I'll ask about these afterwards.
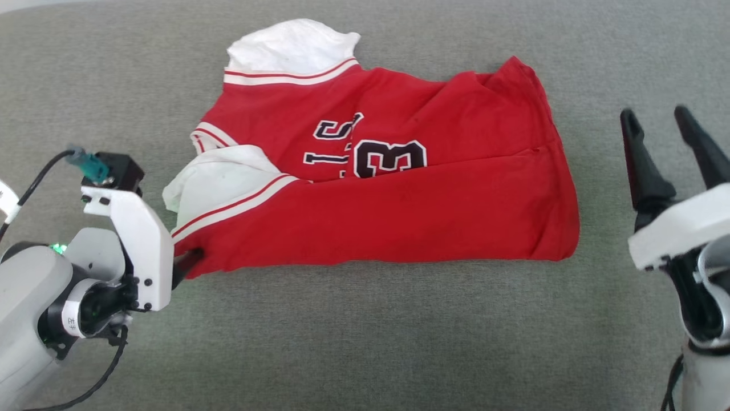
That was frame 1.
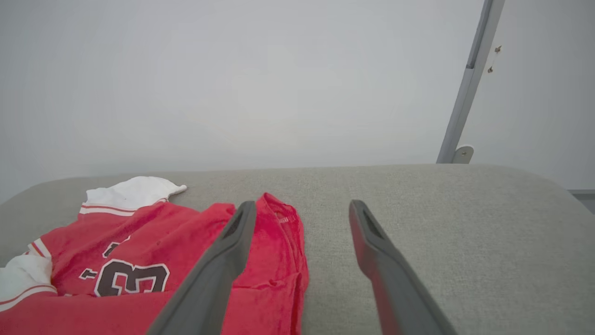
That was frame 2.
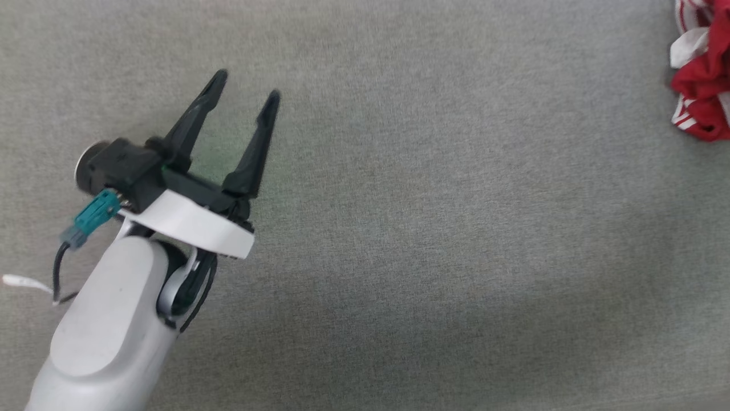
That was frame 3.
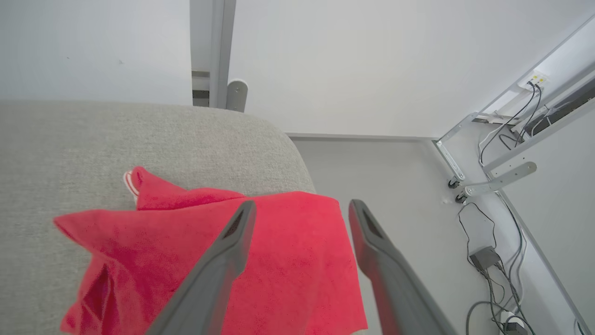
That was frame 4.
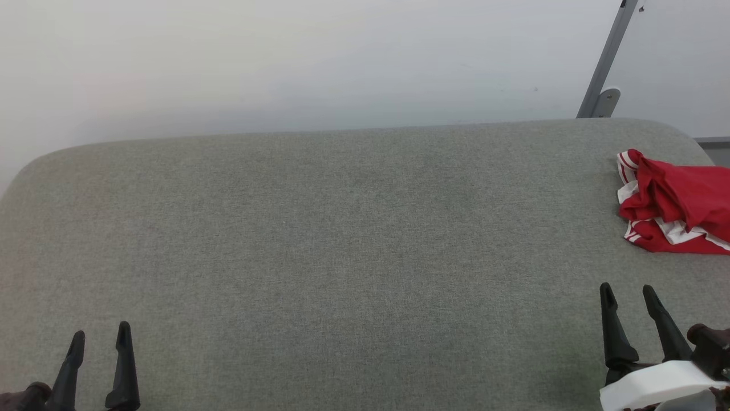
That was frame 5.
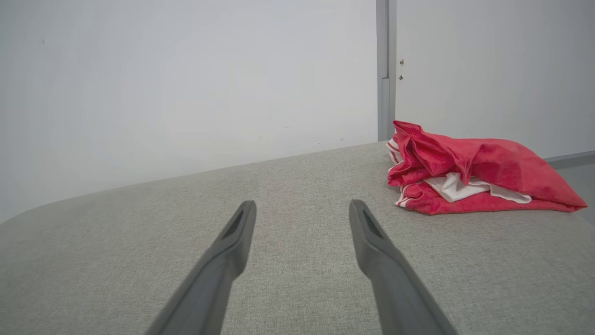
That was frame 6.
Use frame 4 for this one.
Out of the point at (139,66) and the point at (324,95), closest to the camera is the point at (139,66).
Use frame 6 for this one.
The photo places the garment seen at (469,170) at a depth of ten inches.
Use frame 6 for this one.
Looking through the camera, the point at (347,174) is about fifteen inches away.
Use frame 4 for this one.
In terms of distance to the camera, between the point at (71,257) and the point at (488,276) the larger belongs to the point at (488,276).
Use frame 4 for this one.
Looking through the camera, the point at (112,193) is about eight inches away.
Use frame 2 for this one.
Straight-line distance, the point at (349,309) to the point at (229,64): seventeen inches.
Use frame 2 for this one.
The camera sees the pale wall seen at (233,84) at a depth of eighteen inches.
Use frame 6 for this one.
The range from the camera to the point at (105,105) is twenty-three inches.
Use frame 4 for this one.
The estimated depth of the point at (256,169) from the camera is twelve inches.
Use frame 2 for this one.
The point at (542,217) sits eleven inches from the camera.
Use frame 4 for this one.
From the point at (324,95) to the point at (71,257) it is twenty-three inches.
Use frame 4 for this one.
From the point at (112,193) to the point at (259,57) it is fourteen inches.
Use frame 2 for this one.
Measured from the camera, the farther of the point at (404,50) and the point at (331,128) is the point at (331,128).
